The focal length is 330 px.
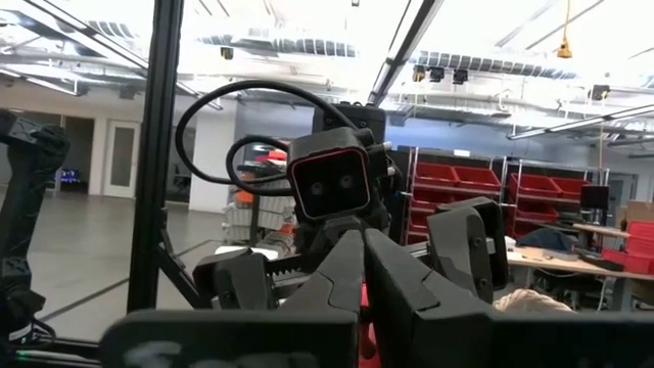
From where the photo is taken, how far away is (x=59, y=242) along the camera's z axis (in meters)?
3.87

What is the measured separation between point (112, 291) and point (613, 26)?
17.193ft

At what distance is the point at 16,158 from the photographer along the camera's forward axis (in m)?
0.53

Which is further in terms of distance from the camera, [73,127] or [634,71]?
[73,127]

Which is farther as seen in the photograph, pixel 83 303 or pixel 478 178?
pixel 478 178

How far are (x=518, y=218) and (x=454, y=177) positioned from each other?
88.3cm

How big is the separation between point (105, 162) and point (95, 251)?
2.06m

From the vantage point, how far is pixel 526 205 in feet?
13.04

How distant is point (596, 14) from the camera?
305.6 cm

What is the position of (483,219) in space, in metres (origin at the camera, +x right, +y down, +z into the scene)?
(0.090, 0.019, 0.191)

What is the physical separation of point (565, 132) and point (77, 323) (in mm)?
5936

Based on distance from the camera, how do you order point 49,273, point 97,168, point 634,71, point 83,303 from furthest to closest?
point 97,168 > point 634,71 > point 49,273 > point 83,303

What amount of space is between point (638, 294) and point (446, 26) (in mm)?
2923

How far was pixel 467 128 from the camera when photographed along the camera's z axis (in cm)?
485.1

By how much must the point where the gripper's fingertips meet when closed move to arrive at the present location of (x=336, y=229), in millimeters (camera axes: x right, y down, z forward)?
(-5, 8, 95)

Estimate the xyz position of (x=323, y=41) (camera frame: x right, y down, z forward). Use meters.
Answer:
(-0.054, -1.670, 3.805)

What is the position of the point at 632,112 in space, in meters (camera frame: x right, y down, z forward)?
(3.871, -0.930, 4.168)

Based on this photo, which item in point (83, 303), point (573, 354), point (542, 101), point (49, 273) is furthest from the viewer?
point (542, 101)

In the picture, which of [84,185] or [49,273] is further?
[84,185]

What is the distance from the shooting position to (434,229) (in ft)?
0.58

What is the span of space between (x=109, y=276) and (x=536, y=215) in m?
4.63

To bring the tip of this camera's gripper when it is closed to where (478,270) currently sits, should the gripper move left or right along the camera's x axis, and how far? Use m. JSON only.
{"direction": "right", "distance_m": 0.069}

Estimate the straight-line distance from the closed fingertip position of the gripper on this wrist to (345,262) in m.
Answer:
0.03

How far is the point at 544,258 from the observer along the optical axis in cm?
242.5

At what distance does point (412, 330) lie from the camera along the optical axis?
0.06m

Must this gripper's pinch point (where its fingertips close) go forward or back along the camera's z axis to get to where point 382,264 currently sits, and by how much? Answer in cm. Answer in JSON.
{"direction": "back", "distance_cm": 3.0}

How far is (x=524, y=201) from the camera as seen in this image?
3.98m
